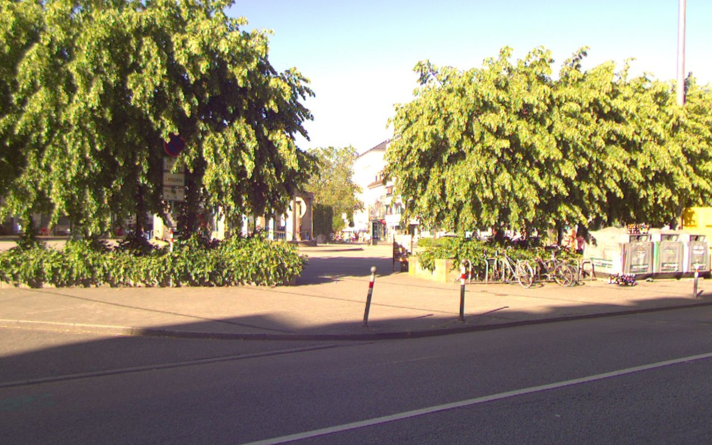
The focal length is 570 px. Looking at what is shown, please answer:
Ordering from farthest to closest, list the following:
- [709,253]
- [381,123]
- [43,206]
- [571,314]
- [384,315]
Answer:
1. [709,253]
2. [381,123]
3. [43,206]
4. [571,314]
5. [384,315]

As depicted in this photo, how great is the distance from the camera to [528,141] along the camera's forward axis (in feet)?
55.3

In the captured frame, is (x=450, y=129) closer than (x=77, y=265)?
No

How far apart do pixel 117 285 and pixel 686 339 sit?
1150 centimetres

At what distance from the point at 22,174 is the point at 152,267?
348 cm

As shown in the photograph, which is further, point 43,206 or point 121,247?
point 121,247

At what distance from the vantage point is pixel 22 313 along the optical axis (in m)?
9.18

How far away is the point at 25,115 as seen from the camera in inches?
452

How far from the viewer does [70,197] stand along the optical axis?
12.8 m

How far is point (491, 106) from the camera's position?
1651cm

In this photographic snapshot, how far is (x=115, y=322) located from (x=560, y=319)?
7.67 meters

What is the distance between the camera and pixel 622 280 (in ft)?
57.0

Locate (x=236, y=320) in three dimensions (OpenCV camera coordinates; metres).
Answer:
(-1.97, 1.54, 9.28)

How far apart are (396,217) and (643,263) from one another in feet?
26.2

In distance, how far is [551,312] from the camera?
36.4 ft

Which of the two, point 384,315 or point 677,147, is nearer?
point 384,315

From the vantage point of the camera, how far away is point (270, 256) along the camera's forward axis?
14480mm

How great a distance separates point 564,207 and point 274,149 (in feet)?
29.8

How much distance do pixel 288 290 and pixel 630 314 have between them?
23.3 feet

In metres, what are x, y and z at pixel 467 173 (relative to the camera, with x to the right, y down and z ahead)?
(3.07, -1.31, 15.80)

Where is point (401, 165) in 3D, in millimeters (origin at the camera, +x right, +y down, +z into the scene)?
(1483, -1788, 18719)

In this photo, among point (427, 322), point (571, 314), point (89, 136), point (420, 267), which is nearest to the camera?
point (427, 322)

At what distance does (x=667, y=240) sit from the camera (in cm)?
1903
